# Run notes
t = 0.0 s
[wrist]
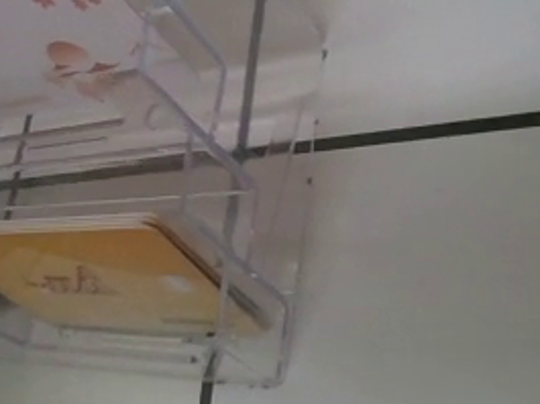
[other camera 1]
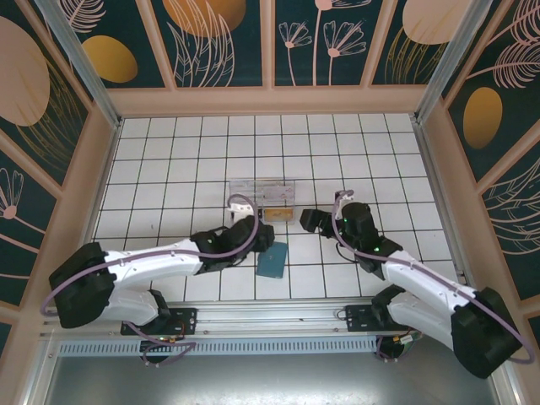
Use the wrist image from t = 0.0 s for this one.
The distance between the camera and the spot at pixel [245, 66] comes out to 25.5 centimetres.
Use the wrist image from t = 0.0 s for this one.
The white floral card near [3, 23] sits 19.0 centimetres from the camera.
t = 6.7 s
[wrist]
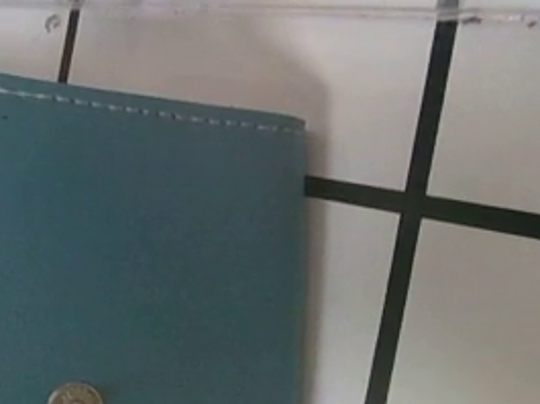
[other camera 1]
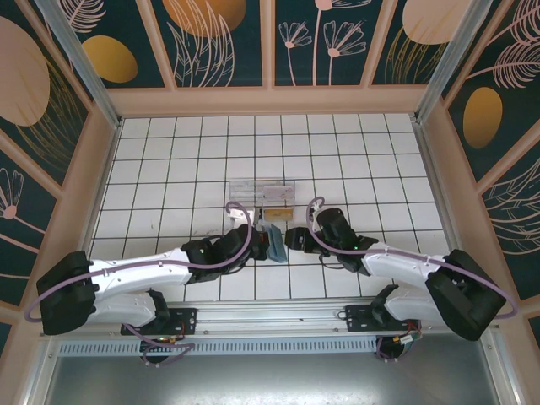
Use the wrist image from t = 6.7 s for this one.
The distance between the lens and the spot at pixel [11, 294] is 11.7 centimetres.
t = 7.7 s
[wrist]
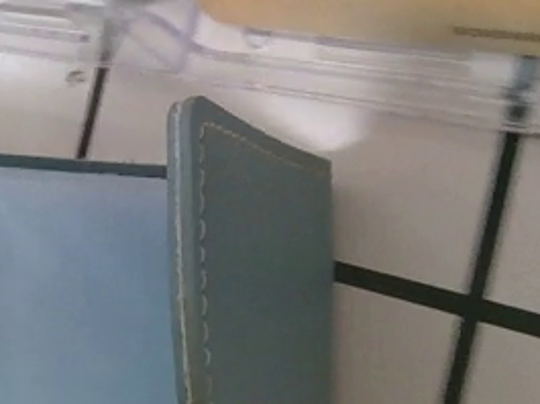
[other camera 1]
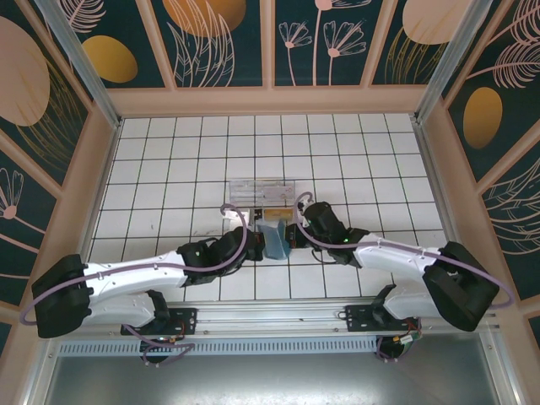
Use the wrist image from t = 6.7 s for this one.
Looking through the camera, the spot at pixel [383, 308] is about 14.3 centimetres away.
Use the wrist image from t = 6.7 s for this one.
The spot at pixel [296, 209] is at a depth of 15.0 centimetres.
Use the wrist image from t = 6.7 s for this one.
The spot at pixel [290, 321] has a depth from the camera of 14.8 centimetres.
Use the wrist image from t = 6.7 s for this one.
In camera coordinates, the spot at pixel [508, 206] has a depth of 13.3 centimetres.
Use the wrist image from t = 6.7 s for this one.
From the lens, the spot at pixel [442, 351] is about 13.7 centimetres away.
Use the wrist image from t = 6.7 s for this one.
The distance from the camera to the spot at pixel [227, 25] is 17.0 centimetres.
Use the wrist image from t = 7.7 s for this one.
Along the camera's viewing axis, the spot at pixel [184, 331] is 9.3 centimetres out.
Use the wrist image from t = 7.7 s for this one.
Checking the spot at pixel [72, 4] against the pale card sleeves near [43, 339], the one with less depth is the pale card sleeves near [43, 339].
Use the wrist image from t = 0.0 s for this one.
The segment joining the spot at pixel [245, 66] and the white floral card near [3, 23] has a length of 8.6 centimetres.
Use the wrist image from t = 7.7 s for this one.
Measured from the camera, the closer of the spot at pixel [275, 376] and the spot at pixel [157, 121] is the spot at pixel [275, 376].
